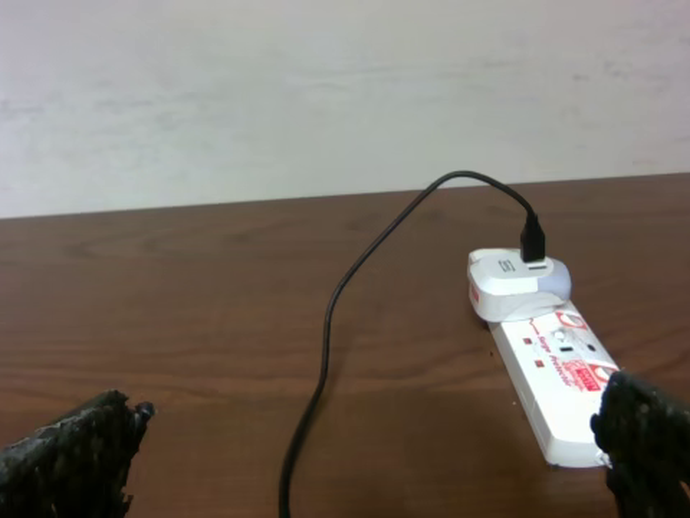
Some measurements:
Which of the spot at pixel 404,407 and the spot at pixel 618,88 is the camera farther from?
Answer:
The spot at pixel 618,88.
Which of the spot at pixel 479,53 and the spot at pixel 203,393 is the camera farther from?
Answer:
The spot at pixel 479,53.
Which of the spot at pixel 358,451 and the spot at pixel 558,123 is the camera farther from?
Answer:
The spot at pixel 558,123.
